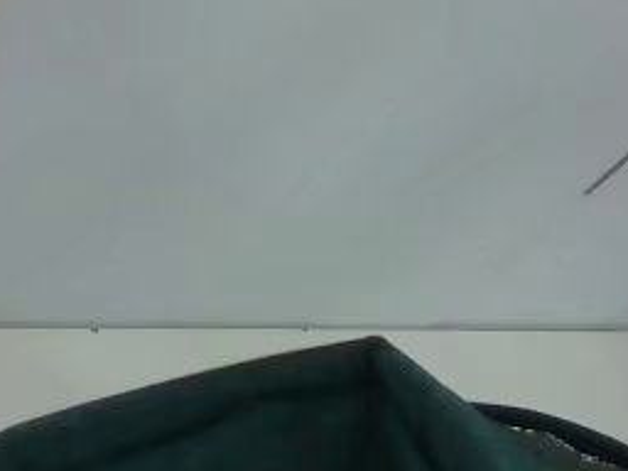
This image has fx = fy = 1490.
ok so the point at (x=246, y=329) and the point at (x=38, y=133), which one is further away from the camera in this shot
Format: JSON
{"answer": "point at (x=246, y=329)"}
how far away is the point at (x=150, y=155) from the camera in this shot
[mm] Format: JSON
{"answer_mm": 475}
the depth at the point at (x=484, y=226) (mm)? Format: JSON
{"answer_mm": 660}
Is the separation between the point at (x=393, y=133) and the camera under 1000 millimetres? Format: JSON
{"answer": true}
What's the depth to the point at (x=158, y=3) (mm)? Format: JSON
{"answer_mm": 415}
Tell me how far into the scene the point at (x=91, y=202) sits, measured from the camera. [mm] Format: JSON
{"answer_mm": 480}
